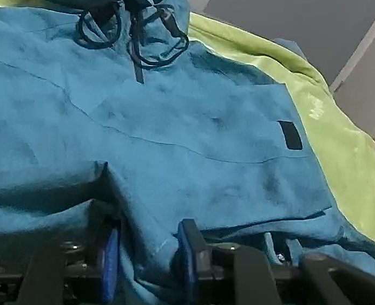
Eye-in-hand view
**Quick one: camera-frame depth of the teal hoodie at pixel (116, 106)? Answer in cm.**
Roughly 54.4 centimetres from the viewpoint.

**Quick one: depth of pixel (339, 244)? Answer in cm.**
Roughly 57.7 centimetres from the viewpoint.

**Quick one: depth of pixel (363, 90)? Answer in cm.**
Roughly 263.9 centimetres from the viewpoint.

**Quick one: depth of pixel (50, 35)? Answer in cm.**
Roughly 54.5 centimetres from the viewpoint.

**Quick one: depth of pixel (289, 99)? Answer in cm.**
Roughly 74.8 centimetres from the viewpoint.

